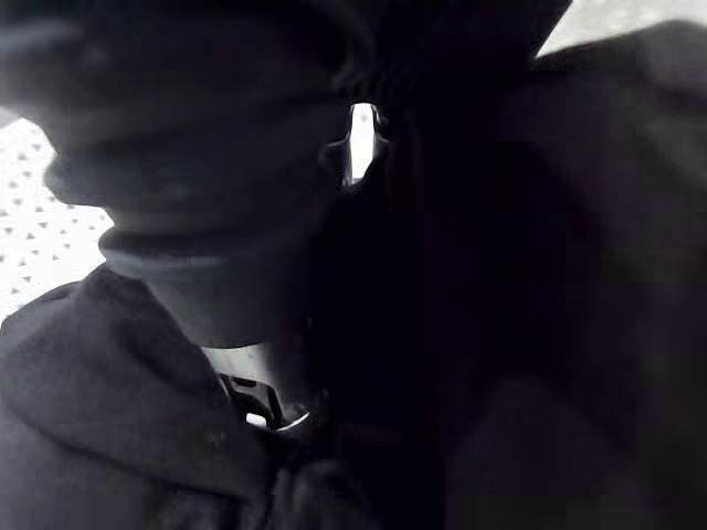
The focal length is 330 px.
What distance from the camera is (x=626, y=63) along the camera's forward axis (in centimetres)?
9.1

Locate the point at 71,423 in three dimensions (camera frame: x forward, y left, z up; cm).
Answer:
(7.2, 6.0, -3.2)

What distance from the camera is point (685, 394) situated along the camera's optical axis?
0.240ft

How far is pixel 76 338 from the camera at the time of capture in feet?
0.255

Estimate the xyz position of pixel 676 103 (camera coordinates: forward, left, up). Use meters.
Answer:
(0.087, -0.089, 0.047)

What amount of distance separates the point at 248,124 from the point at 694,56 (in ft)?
0.451

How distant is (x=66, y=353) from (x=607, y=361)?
129 millimetres

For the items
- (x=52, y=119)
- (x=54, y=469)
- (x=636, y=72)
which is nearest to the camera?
(x=52, y=119)

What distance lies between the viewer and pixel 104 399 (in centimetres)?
7.4

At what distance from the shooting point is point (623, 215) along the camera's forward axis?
8.6cm

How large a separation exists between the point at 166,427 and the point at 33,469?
0.092 feet

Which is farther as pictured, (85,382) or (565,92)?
(565,92)

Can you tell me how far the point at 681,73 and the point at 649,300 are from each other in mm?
64

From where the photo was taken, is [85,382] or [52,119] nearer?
[52,119]

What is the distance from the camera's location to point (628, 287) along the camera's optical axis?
8.4 centimetres

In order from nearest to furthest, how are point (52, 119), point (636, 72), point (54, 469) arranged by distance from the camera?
1. point (52, 119)
2. point (54, 469)
3. point (636, 72)

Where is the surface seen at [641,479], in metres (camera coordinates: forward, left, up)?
(0.072, -0.065, -0.045)

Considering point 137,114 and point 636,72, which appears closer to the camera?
point 137,114

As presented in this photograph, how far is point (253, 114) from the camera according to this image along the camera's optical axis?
43 millimetres

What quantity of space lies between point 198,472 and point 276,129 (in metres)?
0.071

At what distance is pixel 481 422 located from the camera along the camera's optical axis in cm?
8.3

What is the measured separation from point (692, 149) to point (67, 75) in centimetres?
13.0

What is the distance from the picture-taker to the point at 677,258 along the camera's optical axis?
0.080 metres
